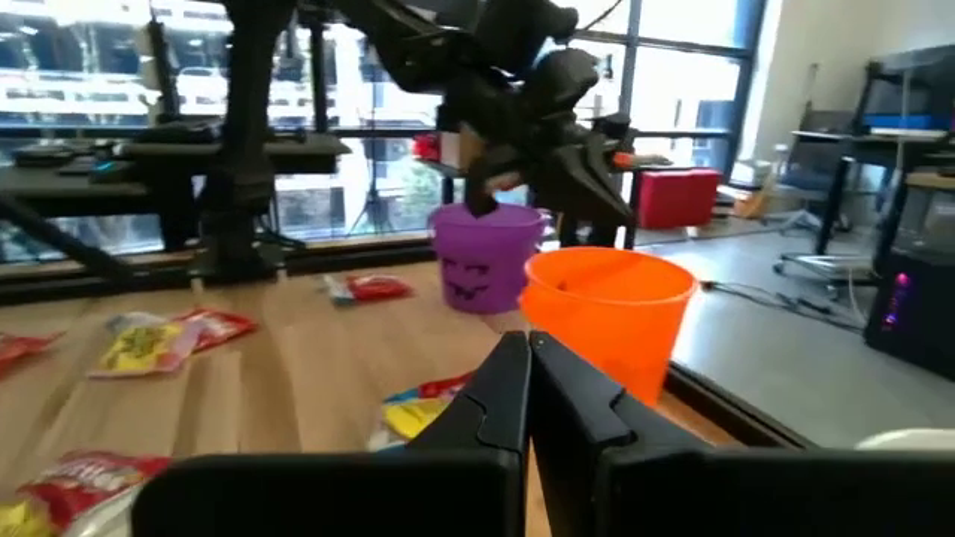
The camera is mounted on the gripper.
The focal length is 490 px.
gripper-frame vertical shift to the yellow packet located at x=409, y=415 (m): down by 0.176
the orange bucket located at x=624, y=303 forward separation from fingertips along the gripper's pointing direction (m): 0.224
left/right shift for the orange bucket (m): right by 0.088
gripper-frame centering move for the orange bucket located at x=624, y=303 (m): right by 0.088; down by 0.091
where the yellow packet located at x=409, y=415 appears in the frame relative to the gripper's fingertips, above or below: below
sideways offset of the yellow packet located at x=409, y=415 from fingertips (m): left by 0.070
